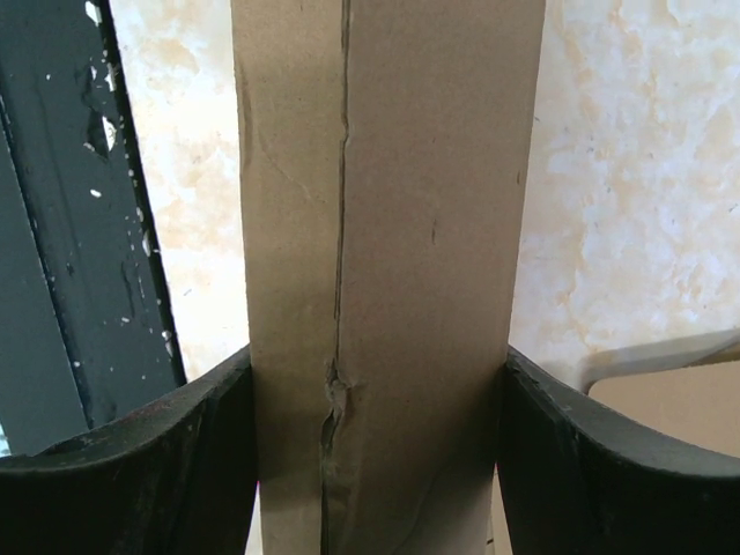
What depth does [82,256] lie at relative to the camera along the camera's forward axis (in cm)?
30.4

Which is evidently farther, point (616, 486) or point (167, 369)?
point (167, 369)

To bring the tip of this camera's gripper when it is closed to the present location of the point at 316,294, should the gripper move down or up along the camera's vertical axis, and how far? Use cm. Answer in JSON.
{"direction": "up", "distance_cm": 1.8}

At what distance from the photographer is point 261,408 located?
0.116 metres

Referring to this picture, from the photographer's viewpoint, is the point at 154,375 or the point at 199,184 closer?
the point at 199,184

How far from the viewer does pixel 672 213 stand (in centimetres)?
30.7

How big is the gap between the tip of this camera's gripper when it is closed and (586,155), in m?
0.218

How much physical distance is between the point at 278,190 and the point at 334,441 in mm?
51

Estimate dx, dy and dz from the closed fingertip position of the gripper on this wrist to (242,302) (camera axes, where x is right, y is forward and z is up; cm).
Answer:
(-8.3, 16.8, 0.6)

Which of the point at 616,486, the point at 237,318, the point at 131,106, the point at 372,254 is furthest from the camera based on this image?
the point at 237,318

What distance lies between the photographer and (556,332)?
0.328 m

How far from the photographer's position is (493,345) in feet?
0.374

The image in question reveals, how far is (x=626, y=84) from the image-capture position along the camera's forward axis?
0.286 m

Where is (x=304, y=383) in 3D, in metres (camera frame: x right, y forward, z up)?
(-0.013, 0.104, -0.022)

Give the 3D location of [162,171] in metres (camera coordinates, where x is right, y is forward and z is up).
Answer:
(-0.120, 0.295, 0.061)

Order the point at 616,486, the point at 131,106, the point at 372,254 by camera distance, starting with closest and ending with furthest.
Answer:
the point at 616,486
the point at 372,254
the point at 131,106

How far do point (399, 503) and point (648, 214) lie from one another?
0.925 feet

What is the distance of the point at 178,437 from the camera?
8.1cm

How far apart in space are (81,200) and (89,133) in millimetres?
39

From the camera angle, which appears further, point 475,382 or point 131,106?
point 131,106

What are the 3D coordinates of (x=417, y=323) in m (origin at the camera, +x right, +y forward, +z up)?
(0.010, 0.098, -0.009)

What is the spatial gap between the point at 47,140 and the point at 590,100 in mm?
311

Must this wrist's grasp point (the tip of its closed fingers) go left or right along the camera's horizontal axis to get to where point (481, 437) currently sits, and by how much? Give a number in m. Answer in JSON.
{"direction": "right", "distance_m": 0.023}

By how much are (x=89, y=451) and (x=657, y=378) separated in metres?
0.331

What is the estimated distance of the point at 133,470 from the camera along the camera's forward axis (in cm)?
6.6

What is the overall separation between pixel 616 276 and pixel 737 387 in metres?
0.108

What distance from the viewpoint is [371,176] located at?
90mm
